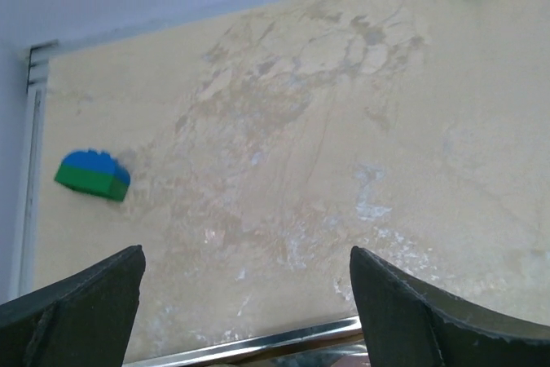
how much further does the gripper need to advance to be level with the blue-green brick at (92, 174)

Around 0.167 meters forward.

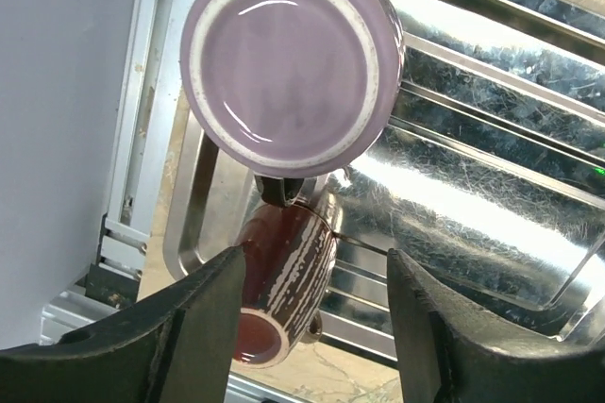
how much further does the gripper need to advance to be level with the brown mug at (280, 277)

Around 0.025 meters forward.

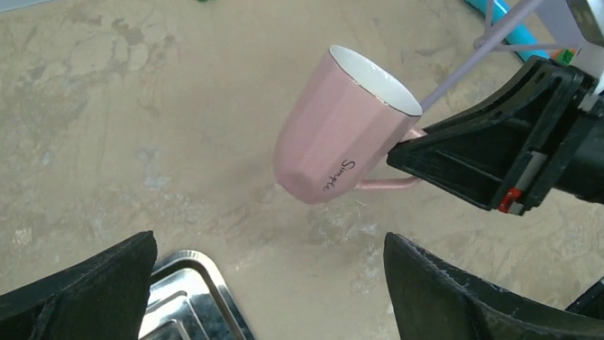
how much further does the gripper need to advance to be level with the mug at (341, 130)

Around 0.123 meters forward.

